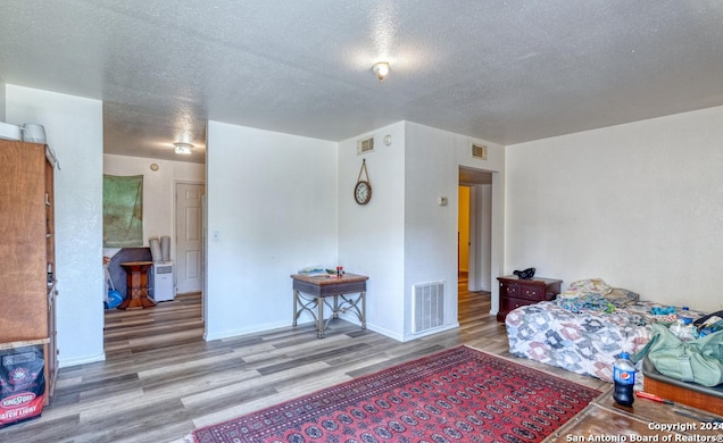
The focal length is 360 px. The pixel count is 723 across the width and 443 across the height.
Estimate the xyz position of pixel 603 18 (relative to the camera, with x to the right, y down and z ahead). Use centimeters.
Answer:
(137, -115, 206)

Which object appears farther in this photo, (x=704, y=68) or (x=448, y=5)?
(x=704, y=68)

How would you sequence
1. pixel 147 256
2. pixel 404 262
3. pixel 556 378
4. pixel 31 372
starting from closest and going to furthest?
1. pixel 31 372
2. pixel 556 378
3. pixel 404 262
4. pixel 147 256

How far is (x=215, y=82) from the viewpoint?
301 cm

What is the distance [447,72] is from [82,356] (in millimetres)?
4115

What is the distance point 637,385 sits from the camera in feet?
9.33

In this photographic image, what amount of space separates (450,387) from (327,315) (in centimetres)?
238

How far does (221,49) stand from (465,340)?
3716 mm

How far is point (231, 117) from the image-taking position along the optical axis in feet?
13.2

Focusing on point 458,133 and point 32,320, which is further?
point 458,133

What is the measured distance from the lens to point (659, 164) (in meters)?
3.91

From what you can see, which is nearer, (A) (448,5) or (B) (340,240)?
(A) (448,5)

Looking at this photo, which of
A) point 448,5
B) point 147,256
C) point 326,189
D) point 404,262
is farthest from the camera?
point 147,256

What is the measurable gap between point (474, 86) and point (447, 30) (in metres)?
0.99

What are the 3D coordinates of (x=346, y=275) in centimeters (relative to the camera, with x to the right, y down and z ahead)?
(-20, 70, 472)

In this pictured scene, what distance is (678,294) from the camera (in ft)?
12.4

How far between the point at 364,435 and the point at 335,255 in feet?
10.2

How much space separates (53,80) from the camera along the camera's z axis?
2991 mm

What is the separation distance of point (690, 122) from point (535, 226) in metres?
1.95

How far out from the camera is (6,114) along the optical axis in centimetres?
309

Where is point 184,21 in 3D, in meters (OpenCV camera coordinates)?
(-1.03, -1.16, 2.11)

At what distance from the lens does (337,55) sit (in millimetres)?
2530

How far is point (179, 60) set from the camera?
2.63 m
